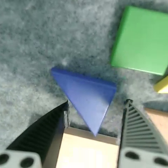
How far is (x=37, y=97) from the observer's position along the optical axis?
0.416ft

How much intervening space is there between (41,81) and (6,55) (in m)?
0.031

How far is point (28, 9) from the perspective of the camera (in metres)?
0.098

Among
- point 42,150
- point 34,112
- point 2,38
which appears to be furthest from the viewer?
point 34,112

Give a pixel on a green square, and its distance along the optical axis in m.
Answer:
(146, 40), 0.097 m

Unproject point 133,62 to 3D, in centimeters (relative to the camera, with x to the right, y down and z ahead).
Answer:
(3.1, -1.4, 10.3)

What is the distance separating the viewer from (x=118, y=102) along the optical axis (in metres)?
0.128

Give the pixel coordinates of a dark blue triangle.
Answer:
[83,95]

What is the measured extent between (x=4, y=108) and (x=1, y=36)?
0.198 ft

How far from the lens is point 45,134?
93 mm

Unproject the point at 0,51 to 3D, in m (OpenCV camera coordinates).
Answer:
(-0.060, -0.023, 0.110)

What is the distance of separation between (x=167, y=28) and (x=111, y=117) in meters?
0.077

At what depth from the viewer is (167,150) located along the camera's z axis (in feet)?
0.258

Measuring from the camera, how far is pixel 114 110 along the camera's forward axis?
0.433ft

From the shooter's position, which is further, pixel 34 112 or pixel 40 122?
pixel 34 112

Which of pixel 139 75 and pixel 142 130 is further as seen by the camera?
pixel 139 75

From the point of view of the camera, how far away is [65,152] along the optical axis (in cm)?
15.1

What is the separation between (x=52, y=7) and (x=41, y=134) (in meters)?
0.078

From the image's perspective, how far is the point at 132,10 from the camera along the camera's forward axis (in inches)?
3.55
